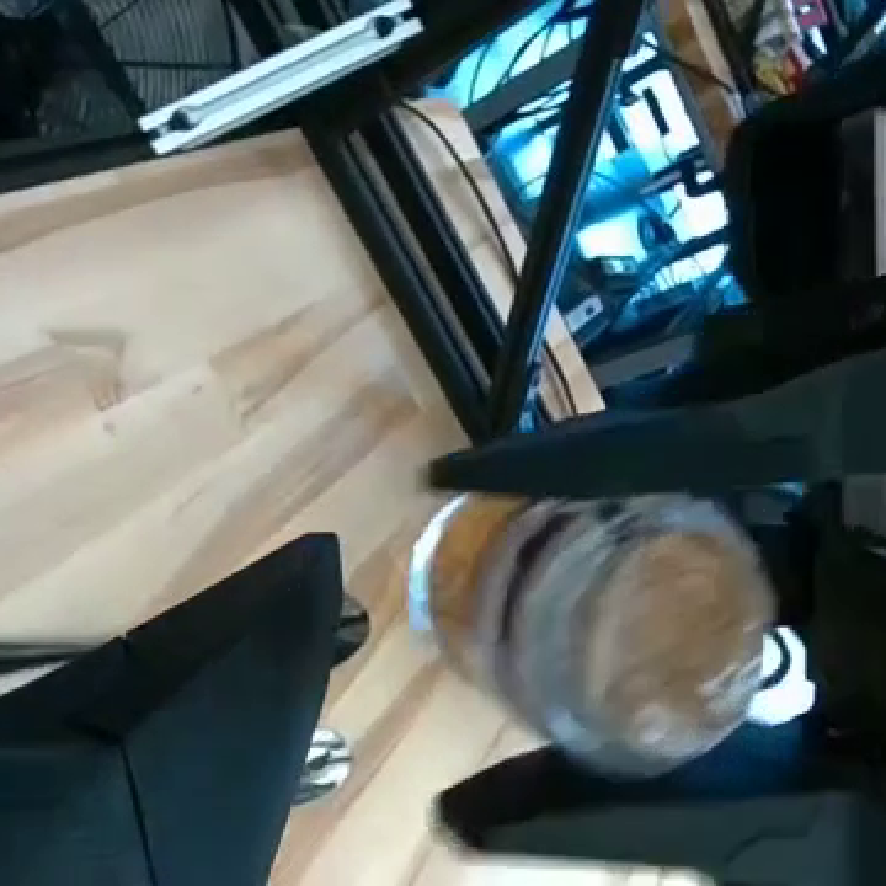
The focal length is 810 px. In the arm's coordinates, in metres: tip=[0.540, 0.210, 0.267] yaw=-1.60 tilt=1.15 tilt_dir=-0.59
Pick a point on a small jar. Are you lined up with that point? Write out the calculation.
Small jar: at (589, 601)
Spot straight below the gripper: (600, 576)
Gap right in the picture ≈ -0.009 m
Gap up in the picture ≈ -0.007 m
Picture right, in the arm's axes = (cos(yaw), sin(yaw)) = (cos(-1.60), sin(-1.60)) = (-0.029, -1.000)
Picture up, in the arm's axes = (-sin(yaw), cos(yaw)) = (1.000, -0.029)
Move = gap right · picture right + gap up · picture up = -0.009 · (-0.029, -1.000) + (-0.007) · (1.000, -0.029) = (-0.007, 0.009) m
Target = tip + move = (0.540, 0.210) + (-0.007, 0.009) = (0.533, 0.219) m
Distance to move = √((-0.007)² + 0.009²) = 0.011 m
Lined up (within 0.02 m)? 0.011 < 0.02, so yes
